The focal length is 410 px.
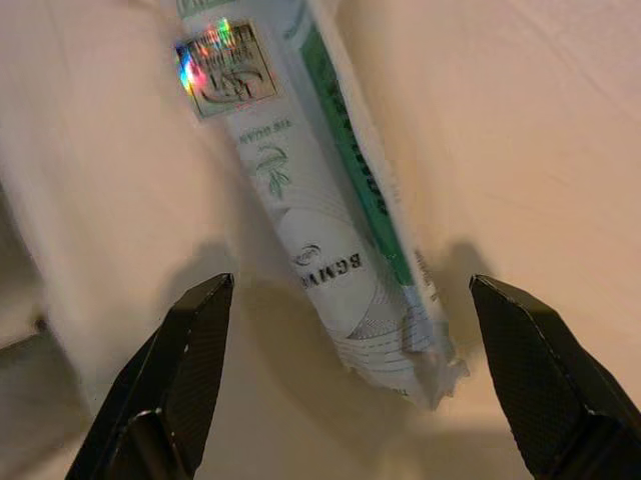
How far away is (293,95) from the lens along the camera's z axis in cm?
11.4

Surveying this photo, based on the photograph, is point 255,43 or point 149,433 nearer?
point 149,433

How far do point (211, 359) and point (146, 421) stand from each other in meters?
0.022

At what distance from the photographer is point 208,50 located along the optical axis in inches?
4.33

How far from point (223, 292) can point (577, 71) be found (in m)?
0.121

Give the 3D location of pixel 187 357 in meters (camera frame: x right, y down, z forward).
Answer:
(-0.025, 0.023, 0.075)

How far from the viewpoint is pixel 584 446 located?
0.067 metres

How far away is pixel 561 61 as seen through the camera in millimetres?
122

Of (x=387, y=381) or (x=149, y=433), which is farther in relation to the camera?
(x=387, y=381)

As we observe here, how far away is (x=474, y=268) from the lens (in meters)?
0.129

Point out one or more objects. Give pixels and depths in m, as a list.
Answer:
- tube (331, 210): 0.114 m

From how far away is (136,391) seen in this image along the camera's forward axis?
0.224ft

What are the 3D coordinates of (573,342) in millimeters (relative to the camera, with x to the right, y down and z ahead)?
(47, 20, 76)

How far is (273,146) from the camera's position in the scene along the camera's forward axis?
0.371 ft

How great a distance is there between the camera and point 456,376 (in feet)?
0.395

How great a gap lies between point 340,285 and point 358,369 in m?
0.026

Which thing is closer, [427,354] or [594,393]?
[594,393]
